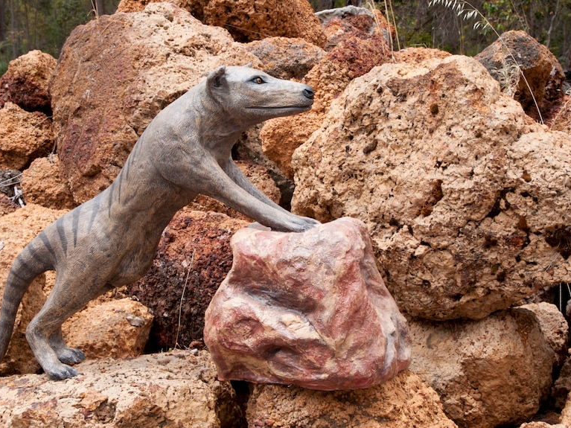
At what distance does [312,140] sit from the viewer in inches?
138

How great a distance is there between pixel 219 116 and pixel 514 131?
1362 mm

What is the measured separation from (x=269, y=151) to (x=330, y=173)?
3.97ft

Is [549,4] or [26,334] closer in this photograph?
[26,334]

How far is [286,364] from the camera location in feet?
8.11

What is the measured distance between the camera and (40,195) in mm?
5015

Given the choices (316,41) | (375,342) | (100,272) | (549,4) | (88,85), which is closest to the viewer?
(375,342)

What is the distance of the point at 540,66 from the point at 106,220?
3855 millimetres

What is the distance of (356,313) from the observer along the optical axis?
7.92ft

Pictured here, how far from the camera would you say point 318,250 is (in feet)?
8.02

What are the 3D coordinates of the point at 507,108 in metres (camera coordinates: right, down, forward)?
(1.05, -0.50, 2.94)

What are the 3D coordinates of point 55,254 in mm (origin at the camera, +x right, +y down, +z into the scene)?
(-1138, 202, 3025)

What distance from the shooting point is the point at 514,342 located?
3.12 m

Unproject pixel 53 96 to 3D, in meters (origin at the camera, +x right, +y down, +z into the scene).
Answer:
(-1.93, -0.98, 5.08)

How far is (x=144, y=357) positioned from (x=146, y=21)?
109 inches

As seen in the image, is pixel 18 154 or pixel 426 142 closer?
pixel 426 142

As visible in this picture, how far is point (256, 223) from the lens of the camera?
2.94 m

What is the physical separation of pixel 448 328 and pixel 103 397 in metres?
1.78

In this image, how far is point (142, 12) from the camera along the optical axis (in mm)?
4947

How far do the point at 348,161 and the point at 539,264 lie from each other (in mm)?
1061

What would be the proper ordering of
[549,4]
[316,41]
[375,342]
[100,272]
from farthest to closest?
[549,4] → [316,41] → [100,272] → [375,342]

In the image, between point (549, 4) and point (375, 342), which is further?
point (549, 4)

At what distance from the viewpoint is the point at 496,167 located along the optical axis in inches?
112
